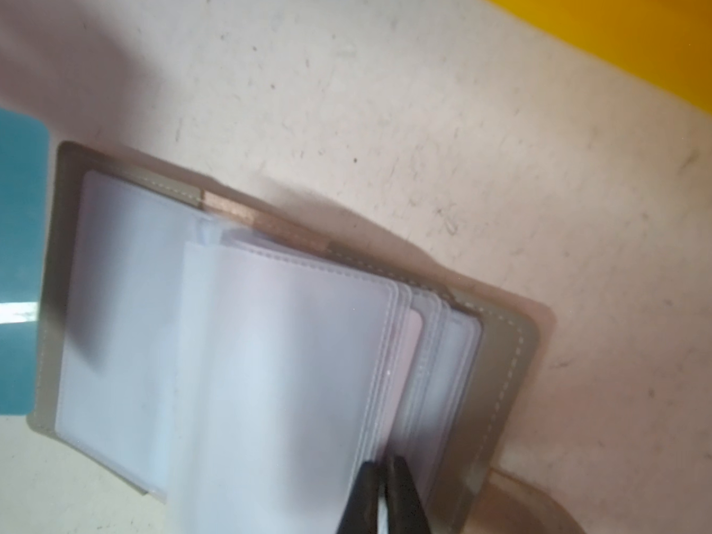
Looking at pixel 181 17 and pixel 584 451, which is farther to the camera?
pixel 181 17

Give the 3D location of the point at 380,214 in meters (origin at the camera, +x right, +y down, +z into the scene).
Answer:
(0.007, -0.013, 0.095)

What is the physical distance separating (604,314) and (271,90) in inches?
4.00

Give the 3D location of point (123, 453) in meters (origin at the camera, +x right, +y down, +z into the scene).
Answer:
(-0.082, 0.062, 0.131)

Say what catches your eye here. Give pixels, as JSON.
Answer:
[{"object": "clear sleeve", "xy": [291, 378]}]

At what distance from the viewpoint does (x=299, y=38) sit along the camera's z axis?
0.097 m

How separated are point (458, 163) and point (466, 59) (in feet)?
0.073

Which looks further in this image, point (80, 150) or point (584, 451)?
point (80, 150)

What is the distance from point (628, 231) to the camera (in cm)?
7.6

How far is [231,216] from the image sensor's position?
106 mm

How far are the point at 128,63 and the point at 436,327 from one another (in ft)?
0.395

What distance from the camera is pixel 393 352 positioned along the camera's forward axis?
0.293ft

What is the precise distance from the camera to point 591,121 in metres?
0.076

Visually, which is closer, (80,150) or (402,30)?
(402,30)

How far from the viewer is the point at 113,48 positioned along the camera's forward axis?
0.120 meters

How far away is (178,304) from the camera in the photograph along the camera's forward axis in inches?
4.36

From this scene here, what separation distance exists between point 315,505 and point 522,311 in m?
0.075

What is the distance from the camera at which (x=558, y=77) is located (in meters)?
0.077
